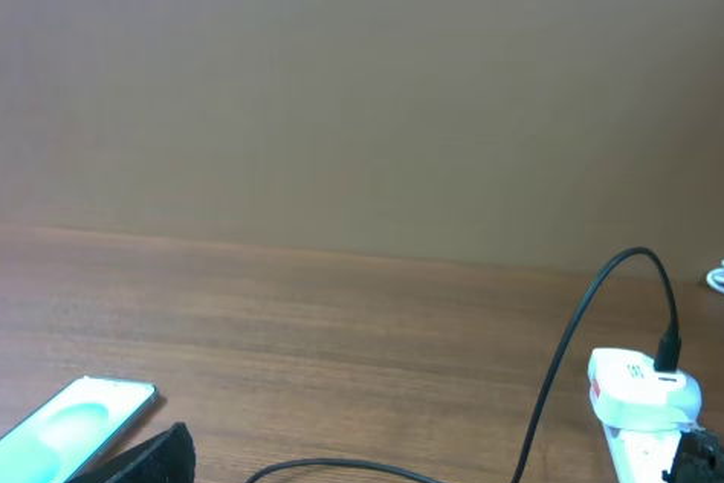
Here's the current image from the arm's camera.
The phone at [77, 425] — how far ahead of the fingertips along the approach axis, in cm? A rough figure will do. About 19 cm
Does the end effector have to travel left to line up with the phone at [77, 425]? Yes
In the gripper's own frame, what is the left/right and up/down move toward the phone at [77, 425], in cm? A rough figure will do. Left by 24 cm, then down by 16 cm
